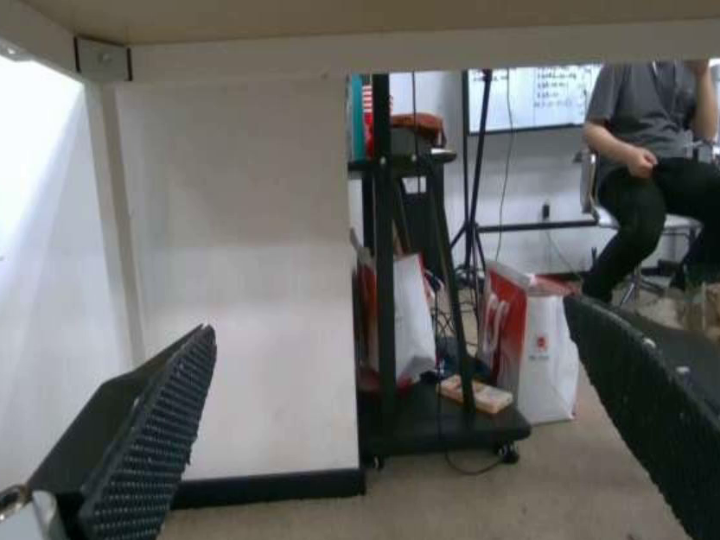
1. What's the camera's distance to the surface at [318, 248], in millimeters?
861
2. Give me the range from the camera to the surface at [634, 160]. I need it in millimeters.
1814
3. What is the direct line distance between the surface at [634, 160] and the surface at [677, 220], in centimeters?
28.3
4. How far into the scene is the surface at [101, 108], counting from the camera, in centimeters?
69.5
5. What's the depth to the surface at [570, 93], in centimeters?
263.3
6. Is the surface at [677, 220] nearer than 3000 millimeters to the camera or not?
Yes
